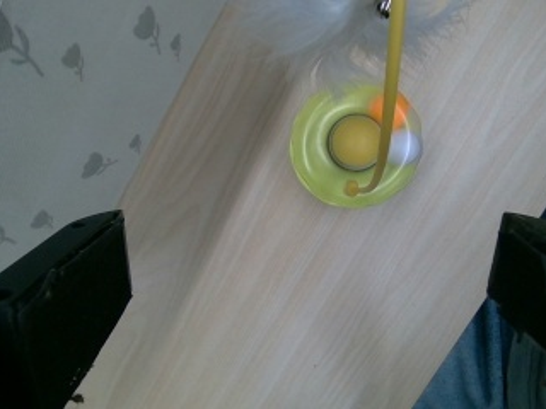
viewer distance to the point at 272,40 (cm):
29.5
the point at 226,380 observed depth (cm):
31.8
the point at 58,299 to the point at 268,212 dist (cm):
24.1
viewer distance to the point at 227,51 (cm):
29.8
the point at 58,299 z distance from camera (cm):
6.6
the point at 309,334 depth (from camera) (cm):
30.9
